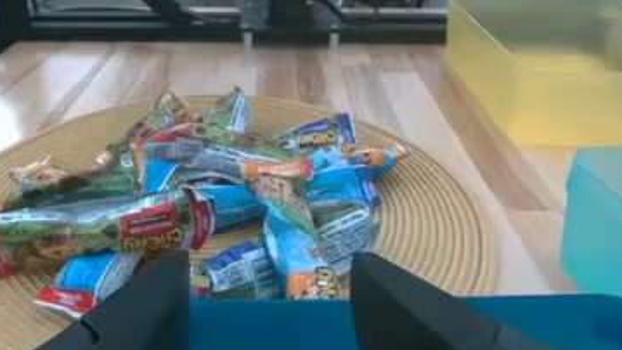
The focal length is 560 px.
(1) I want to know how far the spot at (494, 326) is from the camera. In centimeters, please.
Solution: 7.9 cm
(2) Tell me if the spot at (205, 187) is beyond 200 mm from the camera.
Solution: yes
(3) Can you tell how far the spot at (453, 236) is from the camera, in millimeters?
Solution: 373 mm
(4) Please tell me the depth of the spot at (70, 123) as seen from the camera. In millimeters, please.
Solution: 480 mm
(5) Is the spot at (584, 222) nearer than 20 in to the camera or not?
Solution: yes
